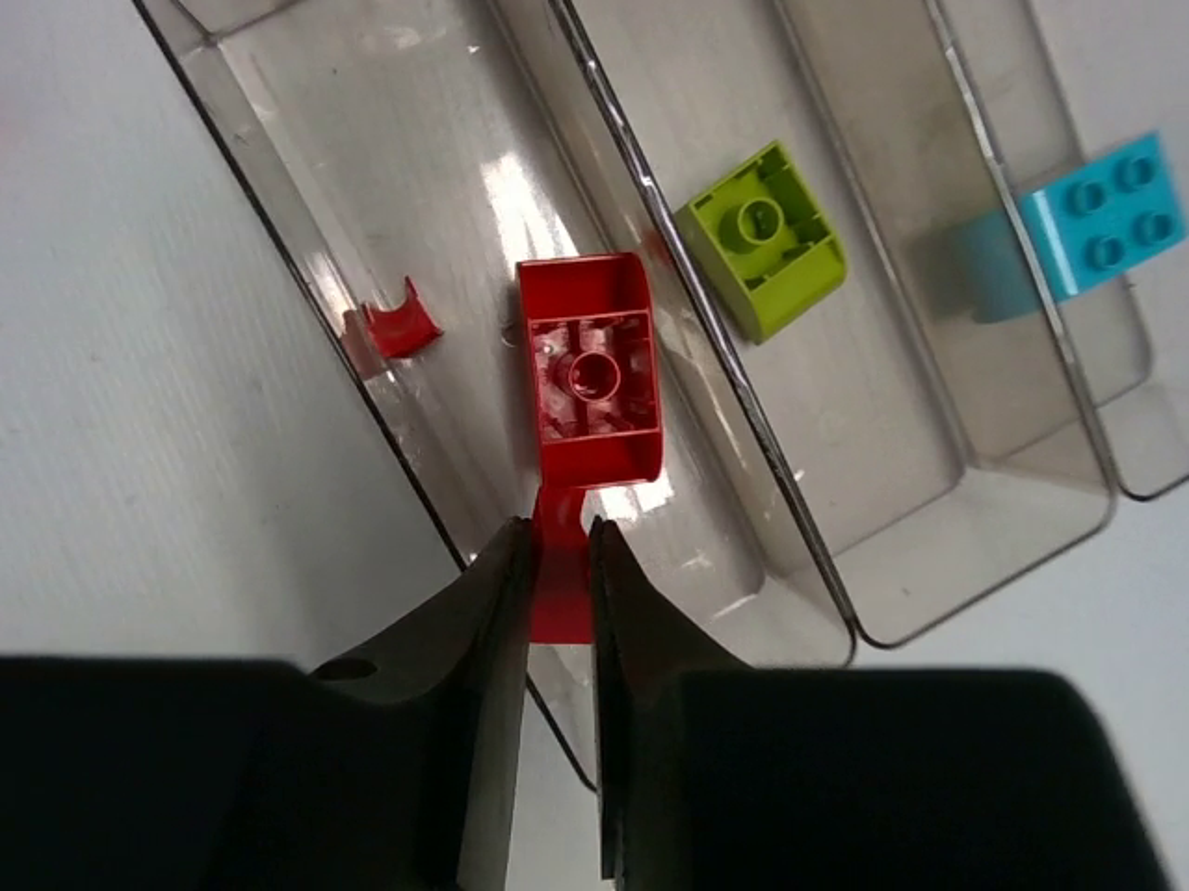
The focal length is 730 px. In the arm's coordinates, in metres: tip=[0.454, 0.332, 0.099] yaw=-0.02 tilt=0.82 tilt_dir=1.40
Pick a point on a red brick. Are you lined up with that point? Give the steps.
Red brick: pixel (591, 372)
Going straight down, the gripper lands at: (564, 537)
Error right in the image ≈ 0.011 m
Error up in the image ≈ 0.035 m
Image right, in the arm's axes = (cos(yaw), sin(yaw)) = (cos(-0.02), sin(-0.02)) = (1.000, -0.020)
Image up, in the arm's axes = (-sin(yaw), cos(yaw)) = (0.020, 1.000)
Move = error right × image right + error up × image up = 0.011 × (1.000, -0.020) + 0.035 × (0.020, 1.000) = (0.012, 0.035) m
Goal = tip + move = (0.454, 0.332) + (0.012, 0.035) = (0.466, 0.367) m
Distance to move = √(0.012² + 0.035²) = 0.037 m
Lined up (within 0.02 m)? 0.037 ≥ 0.02, so no
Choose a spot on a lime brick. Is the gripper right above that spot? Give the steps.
Lime brick: pixel (762, 238)
Going straight down, the gripper lands at: (564, 537)
Error right in the image ≈ 0.064 m
Error up in the image ≈ 0.074 m
Image right, in the arm's axes = (cos(yaw), sin(yaw)) = (cos(-0.02), sin(-0.02)) = (1.000, -0.020)
Image up, in the arm's axes = (-sin(yaw), cos(yaw)) = (0.020, 1.000)
Move = error right × image right + error up × image up = 0.064 × (1.000, -0.020) + 0.074 × (0.020, 1.000) = (0.065, 0.073) m
Goal = tip + move = (0.454, 0.332) + (0.065, 0.073) = (0.519, 0.405) m
Distance to move = √(0.065² + 0.073²) = 0.098 m
Lined up (within 0.02 m)? 0.098 ≥ 0.02, so no
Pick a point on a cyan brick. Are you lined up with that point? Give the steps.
Cyan brick: pixel (1111, 210)
Going straight down, the gripper lands at: (564, 537)
Error right in the image ≈ 0.155 m
Error up in the image ≈ 0.081 m
Image right, in the arm's axes = (cos(yaw), sin(yaw)) = (cos(-0.02), sin(-0.02)) = (1.000, -0.020)
Image up, in the arm's axes = (-sin(yaw), cos(yaw)) = (0.020, 1.000)
Move = error right × image right + error up × image up = 0.155 × (1.000, -0.020) + 0.081 × (0.020, 1.000) = (0.157, 0.078) m
Goal = tip + move = (0.454, 0.332) + (0.157, 0.078) = (0.611, 0.410) m
Distance to move = √(0.157² + 0.078²) = 0.175 m
Lined up (within 0.02 m)? 0.175 ≥ 0.02, so no
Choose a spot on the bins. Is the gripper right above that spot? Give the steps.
Bins: pixel (316, 112)
Going straight down, the gripper lands at: (564, 537)
Error right in the image ≈ -0.062 m
Error up in the image ≈ 0.109 m
Image right, in the arm's axes = (cos(yaw), sin(yaw)) = (cos(-0.02), sin(-0.02)) = (1.000, -0.020)
Image up, in the arm's axes = (-sin(yaw), cos(yaw)) = (0.020, 1.000)
Move = error right × image right + error up × image up = -0.062 × (1.000, -0.020) + 0.109 × (0.020, 1.000) = (-0.060, 0.110) m
Goal = tip + move = (0.454, 0.332) + (-0.060, 0.110) = (0.394, 0.442) m
Distance to move = √((-0.060)² + 0.110²) = 0.125 m
Lined up (within 0.02 m)? 0.125 ≥ 0.02, so no
